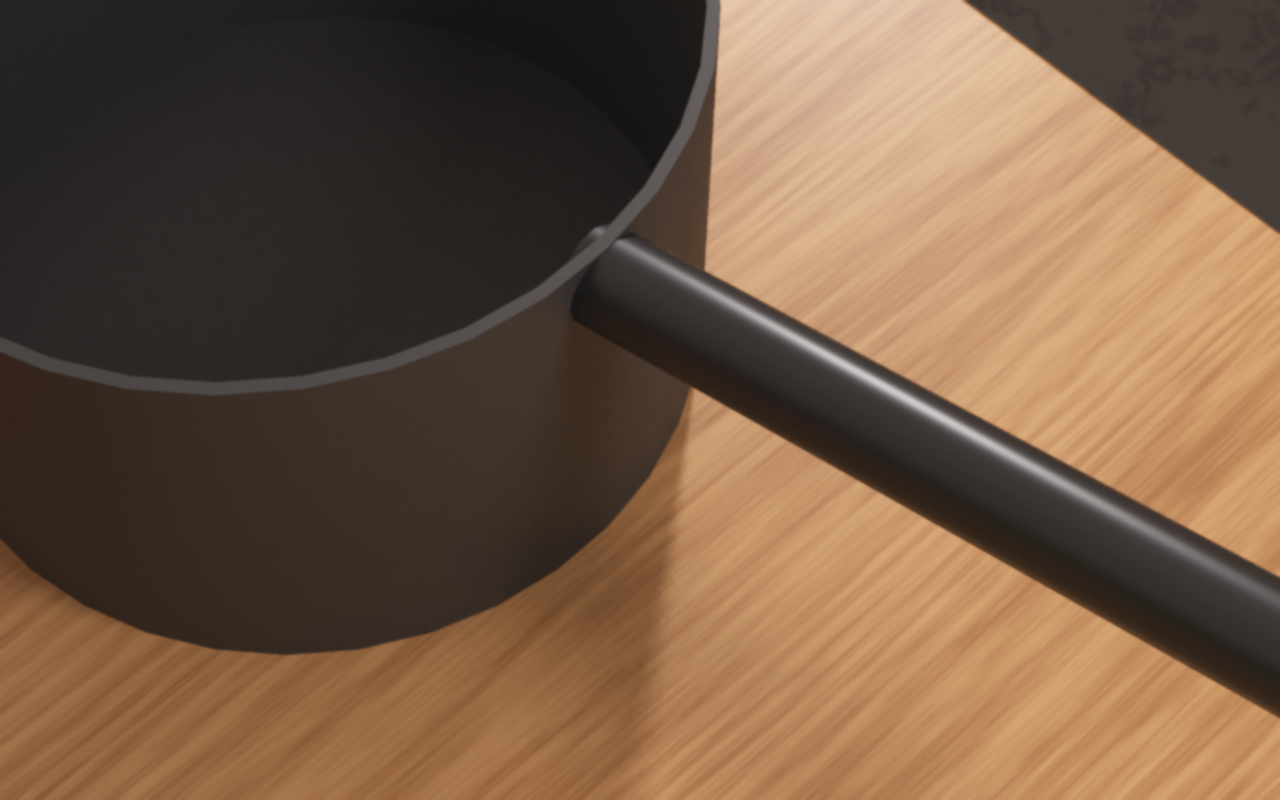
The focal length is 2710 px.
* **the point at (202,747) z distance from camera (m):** 0.61
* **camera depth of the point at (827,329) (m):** 0.68
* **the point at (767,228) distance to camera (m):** 0.69
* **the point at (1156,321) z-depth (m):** 0.68
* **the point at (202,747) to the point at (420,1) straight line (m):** 0.22
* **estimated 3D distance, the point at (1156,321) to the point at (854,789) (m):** 0.15
